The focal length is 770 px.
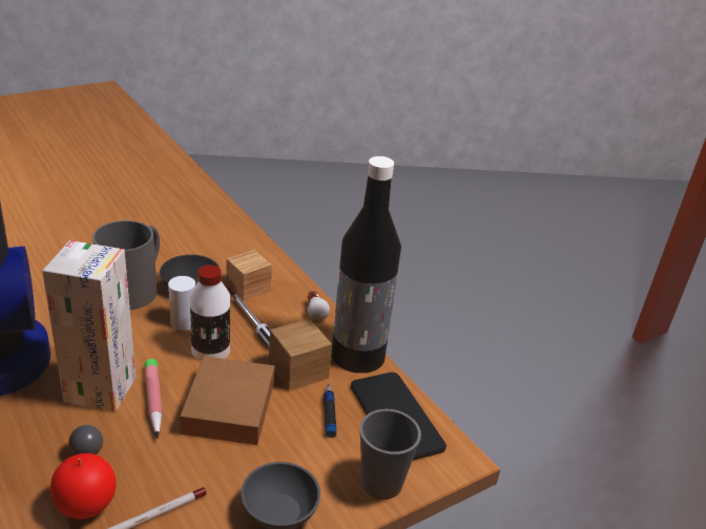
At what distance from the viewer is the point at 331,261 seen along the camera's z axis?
2.713 meters

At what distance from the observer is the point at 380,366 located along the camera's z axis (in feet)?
3.499

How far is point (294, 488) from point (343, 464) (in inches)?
2.96

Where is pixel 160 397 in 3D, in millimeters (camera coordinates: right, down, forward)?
(-244, 168, 959)

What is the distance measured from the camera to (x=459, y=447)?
0.954 metres

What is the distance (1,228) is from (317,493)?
48.5cm

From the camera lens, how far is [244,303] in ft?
3.725

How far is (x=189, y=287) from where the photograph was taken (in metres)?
1.064

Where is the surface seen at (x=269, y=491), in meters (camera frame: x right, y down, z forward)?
(-0.094, 0.256, 0.860)

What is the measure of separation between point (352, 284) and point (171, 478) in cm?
32.0

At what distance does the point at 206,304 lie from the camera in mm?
989

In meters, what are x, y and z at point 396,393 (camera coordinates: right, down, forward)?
(0.057, 0.169, 1.013)

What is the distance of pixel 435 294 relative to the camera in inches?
102.48

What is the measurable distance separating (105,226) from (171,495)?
1.457ft

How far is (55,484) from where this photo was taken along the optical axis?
2.576 feet

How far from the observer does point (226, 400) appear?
36.93 inches

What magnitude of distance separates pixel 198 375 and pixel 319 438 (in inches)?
6.89
